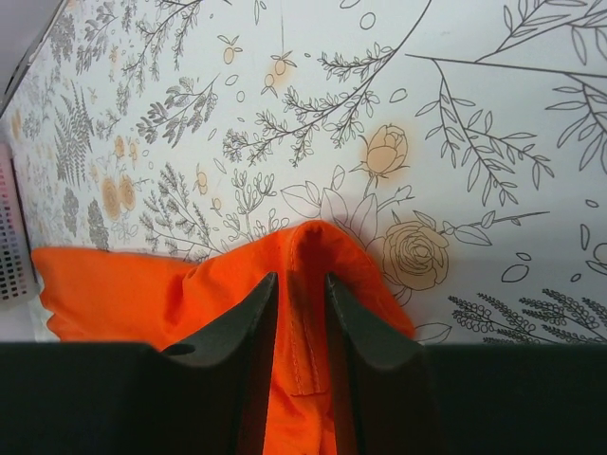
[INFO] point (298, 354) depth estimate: 159 mm
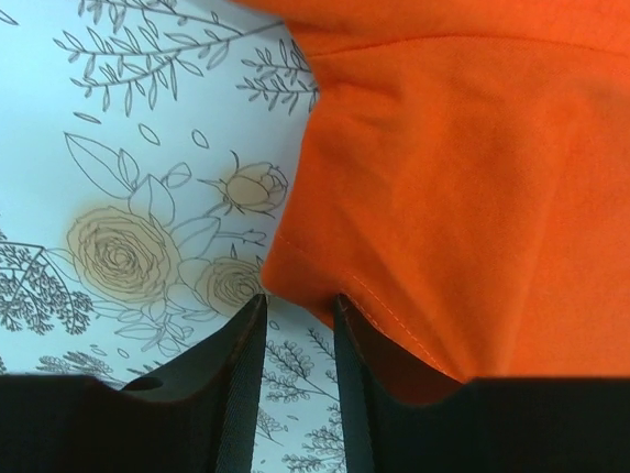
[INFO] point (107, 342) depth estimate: 169 mm
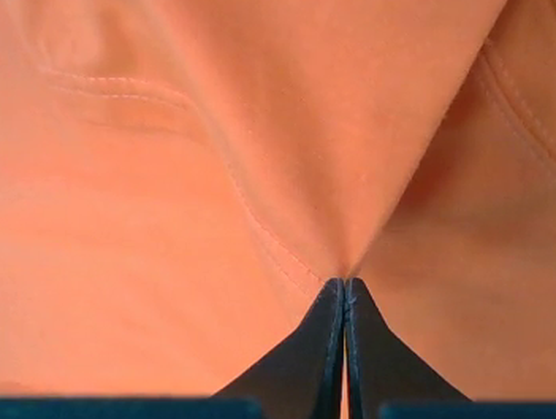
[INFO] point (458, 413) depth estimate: 32 mm
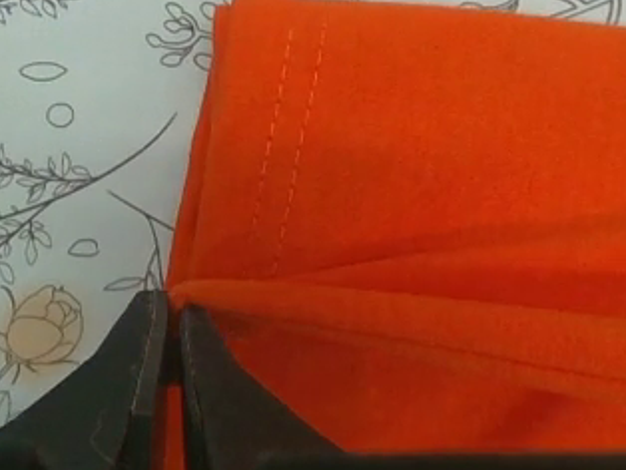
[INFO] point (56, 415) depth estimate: 84 mm
